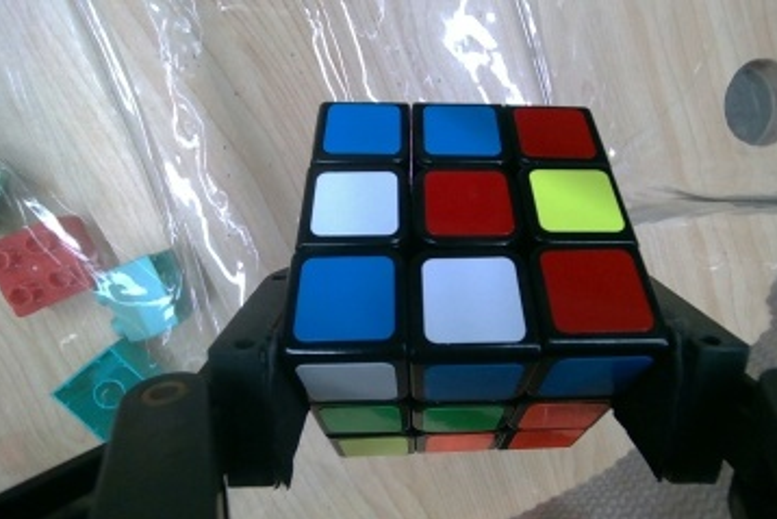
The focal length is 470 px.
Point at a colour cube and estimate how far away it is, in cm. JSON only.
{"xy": [472, 331], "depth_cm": 6.9}
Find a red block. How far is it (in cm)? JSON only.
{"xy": [40, 261], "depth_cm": 19.4}
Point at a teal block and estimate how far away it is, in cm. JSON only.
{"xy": [92, 394], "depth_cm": 20.4}
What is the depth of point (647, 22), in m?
0.24
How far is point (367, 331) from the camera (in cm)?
6.9
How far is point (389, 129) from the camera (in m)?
0.09
